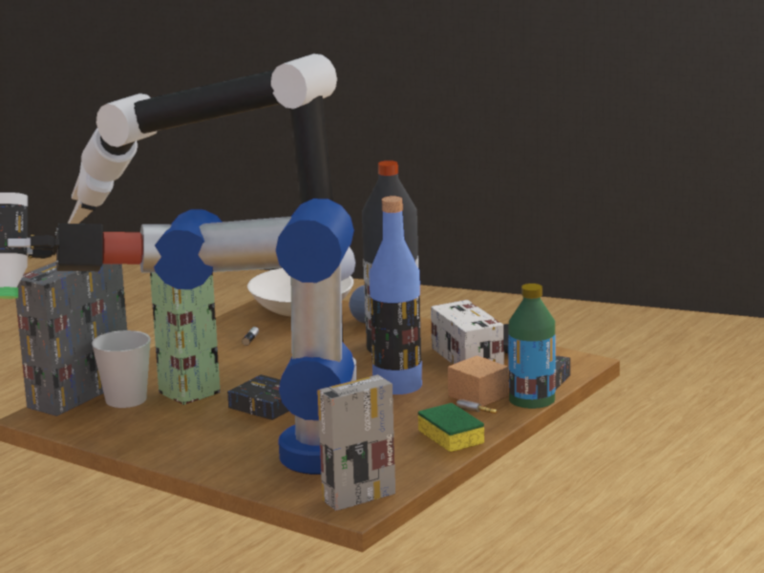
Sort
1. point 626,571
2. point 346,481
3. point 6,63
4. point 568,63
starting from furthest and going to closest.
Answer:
point 6,63 → point 568,63 → point 626,571 → point 346,481

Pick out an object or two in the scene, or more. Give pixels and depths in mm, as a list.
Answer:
- bottle (395, 306): 2767 mm
- plug (474, 406): 2739 mm

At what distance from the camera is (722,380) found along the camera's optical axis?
492.2cm

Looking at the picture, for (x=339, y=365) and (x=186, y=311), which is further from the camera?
(x=186, y=311)

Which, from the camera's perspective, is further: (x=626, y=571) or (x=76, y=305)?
(x=626, y=571)

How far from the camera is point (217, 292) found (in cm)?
570.2

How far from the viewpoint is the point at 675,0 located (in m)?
5.14

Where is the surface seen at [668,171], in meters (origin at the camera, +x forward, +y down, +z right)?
(5.309, -0.332, 0.829)

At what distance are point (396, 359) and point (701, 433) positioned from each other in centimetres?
198.8

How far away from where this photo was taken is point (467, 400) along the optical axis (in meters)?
2.75

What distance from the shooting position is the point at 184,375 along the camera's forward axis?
9.147 ft

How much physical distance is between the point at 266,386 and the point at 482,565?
4.404 ft

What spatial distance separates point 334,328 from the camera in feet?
8.26

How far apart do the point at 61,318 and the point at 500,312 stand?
2839 millimetres

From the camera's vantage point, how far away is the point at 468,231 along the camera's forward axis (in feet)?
18.36

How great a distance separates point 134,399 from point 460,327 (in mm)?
518

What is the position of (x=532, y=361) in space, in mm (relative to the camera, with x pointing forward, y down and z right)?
(2724, 111, 223)

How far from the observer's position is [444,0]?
538.0cm
